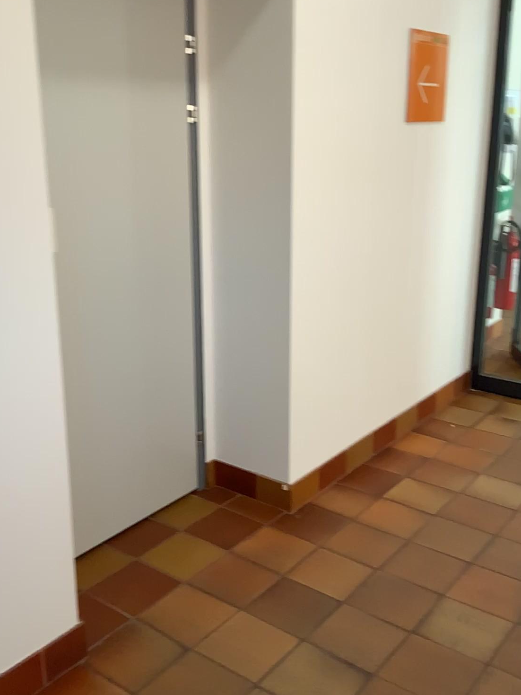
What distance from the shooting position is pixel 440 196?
4059 millimetres

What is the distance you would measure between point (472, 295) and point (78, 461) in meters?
2.75

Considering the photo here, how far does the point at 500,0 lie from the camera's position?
4.12 metres

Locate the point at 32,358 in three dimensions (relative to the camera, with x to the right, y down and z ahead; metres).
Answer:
(-0.61, 0.03, 2.02)

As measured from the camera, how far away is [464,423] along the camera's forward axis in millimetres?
4119

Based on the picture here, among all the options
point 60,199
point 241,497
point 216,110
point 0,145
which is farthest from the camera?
point 241,497

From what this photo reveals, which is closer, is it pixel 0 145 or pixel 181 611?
pixel 0 145

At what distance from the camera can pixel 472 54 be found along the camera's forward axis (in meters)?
4.06

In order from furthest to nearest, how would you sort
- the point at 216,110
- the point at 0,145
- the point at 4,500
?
the point at 216,110
the point at 4,500
the point at 0,145

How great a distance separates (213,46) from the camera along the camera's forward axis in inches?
112

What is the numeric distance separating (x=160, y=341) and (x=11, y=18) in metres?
1.51

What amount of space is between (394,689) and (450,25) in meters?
3.15

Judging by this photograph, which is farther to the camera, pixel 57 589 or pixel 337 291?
pixel 337 291

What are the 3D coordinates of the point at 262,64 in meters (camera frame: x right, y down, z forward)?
(0.01, -1.05, 2.75)

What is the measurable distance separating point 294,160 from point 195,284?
2.28 feet

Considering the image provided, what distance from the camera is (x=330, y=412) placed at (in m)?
3.42

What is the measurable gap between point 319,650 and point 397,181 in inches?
86.6

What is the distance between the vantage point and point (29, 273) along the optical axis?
1953mm

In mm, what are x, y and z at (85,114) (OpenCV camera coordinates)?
(-598, -797, 2541)

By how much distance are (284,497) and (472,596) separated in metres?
0.91

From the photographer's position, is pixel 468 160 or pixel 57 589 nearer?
pixel 57 589

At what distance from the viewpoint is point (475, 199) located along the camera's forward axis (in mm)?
4383

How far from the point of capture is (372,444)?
3.79 m
